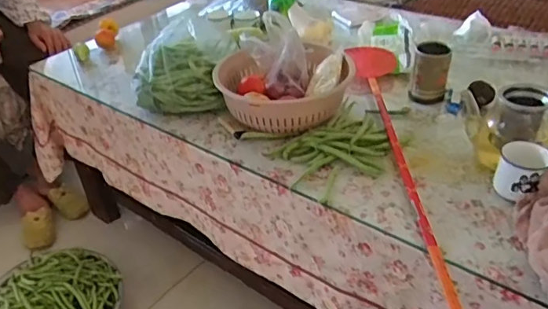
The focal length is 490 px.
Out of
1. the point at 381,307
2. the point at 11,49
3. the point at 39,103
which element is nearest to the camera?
the point at 381,307

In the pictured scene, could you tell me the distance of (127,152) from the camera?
3.398ft

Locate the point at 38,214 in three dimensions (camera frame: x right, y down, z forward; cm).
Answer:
(-66.0, 16.7, 131.0)

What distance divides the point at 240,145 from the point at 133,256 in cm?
62.4

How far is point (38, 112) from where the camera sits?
1190 mm

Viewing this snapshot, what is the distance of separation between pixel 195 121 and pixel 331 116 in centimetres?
26.2

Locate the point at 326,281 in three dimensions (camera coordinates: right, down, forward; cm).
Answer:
(8.8, 21.2, 80.5)

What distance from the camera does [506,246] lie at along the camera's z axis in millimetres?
643

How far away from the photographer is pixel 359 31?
44.99 inches

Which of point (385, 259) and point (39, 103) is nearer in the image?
point (385, 259)

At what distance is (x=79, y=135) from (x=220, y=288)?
1.624ft

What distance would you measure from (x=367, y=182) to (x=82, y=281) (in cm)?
67.6

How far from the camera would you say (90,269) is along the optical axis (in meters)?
1.074

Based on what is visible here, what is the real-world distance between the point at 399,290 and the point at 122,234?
2.983 feet

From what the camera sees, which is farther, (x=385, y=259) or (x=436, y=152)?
(x=436, y=152)

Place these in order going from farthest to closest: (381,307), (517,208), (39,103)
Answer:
(39,103), (381,307), (517,208)

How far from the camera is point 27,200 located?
1339mm

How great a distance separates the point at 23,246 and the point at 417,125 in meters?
1.084

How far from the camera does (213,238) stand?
98.3cm

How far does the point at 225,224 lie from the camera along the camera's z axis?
92.4cm

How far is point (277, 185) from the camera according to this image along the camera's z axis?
0.780m

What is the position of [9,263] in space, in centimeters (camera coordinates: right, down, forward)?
(-71.6, 29.3, 125.4)

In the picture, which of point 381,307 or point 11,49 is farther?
point 11,49
